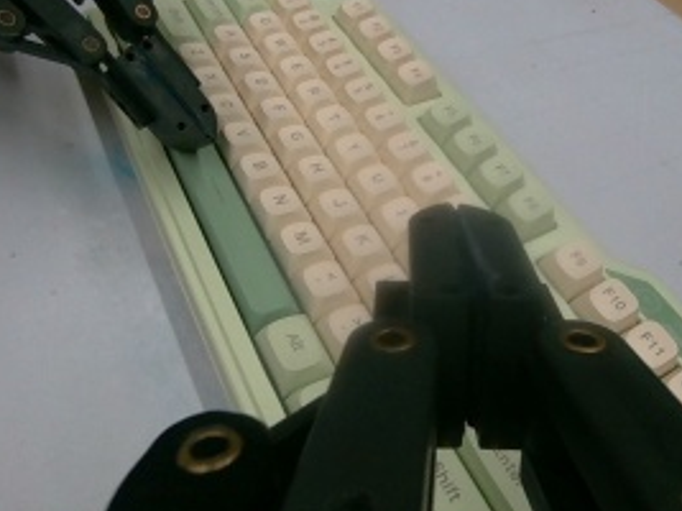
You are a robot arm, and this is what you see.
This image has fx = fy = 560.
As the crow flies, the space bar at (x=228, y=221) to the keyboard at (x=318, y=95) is 0.075 metres.
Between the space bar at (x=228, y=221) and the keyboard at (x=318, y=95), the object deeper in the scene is the keyboard.
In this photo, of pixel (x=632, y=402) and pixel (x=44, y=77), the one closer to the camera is pixel (x=632, y=402).
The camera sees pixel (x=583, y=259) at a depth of 0.190 metres.
